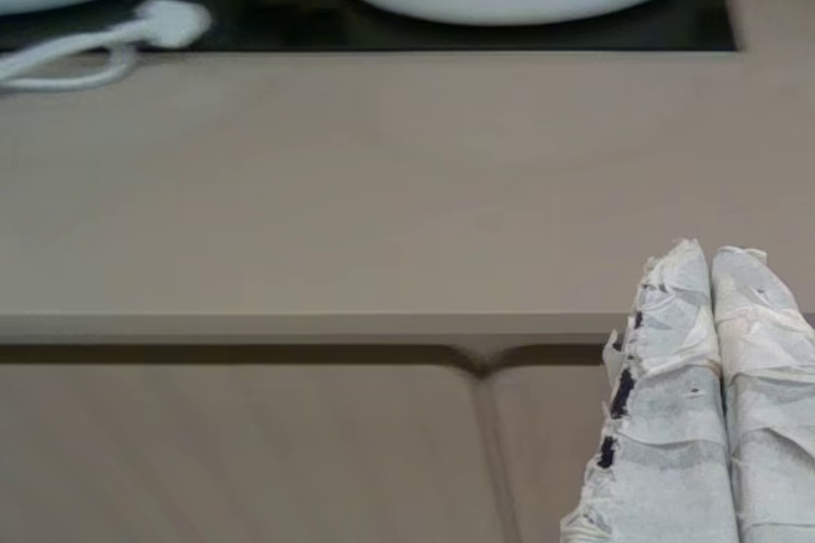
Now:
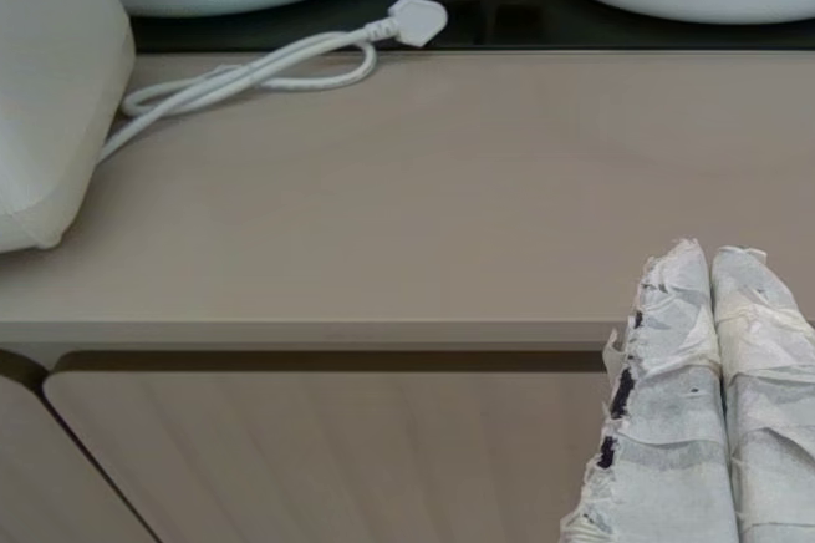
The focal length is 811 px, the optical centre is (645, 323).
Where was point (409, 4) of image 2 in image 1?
[164, 7]
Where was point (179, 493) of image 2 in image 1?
out of view
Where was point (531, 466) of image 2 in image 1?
[243, 462]
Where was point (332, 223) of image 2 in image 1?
[33, 222]
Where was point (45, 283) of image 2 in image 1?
out of view
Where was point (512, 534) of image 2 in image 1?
[251, 530]
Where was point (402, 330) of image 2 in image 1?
[66, 327]
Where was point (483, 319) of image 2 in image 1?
[143, 316]
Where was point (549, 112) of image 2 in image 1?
[290, 114]
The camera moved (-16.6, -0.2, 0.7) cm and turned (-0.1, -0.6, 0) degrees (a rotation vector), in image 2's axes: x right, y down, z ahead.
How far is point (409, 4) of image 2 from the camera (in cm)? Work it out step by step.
Match in image 1: (164, 7)
Lens distortion: small
Corrected for the turn = (164, 7) rotated by (0.1, 0.6, 0) degrees = (175, 7)
Shift in x = 175 - 409 = -234 px
Pixels from centre = 175 - 645 = -470 px
Depth = (focal length * move right - pixels from centre * move ahead) / shift = (811 * (-16.6) - (-470) * 0.7) / (-234) = (-13462.6 - (-329)) / (-234) = -13133.6 / (-234) = 56.1 cm
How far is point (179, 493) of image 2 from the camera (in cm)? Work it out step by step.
Match in image 1: out of view, so can't triangulate
Depth ≈ 49.5 cm
